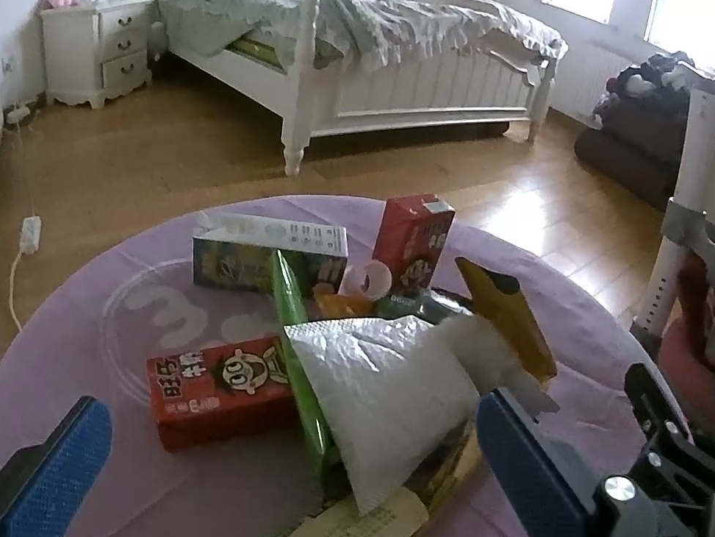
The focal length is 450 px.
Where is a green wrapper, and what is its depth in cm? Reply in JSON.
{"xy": [298, 380], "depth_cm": 21.7}
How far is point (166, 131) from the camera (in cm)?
202.9
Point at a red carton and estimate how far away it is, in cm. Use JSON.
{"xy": [221, 386], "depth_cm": 23.6}
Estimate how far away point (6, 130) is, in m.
1.992
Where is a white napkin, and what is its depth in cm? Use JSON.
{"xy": [378, 398], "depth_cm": 20.8}
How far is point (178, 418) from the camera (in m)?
0.219
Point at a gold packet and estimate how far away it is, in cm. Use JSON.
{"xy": [508, 316], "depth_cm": 25.6}
